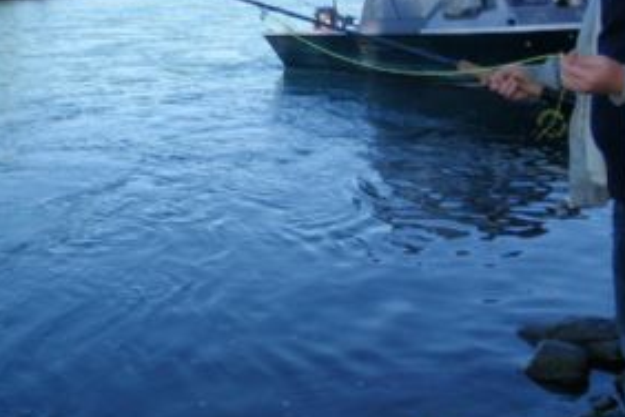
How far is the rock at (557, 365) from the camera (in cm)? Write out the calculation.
Edge pixels: (524, 367), (590, 366)
True span ≈ 37.6 cm
Span in the image = √((590 - 524)² + (367 - 366)²) = 66 px
Focal length ≈ 960 px
Depth = focal length · true span / span in the image = 960 · 37.6 / 66 = 546.9 cm
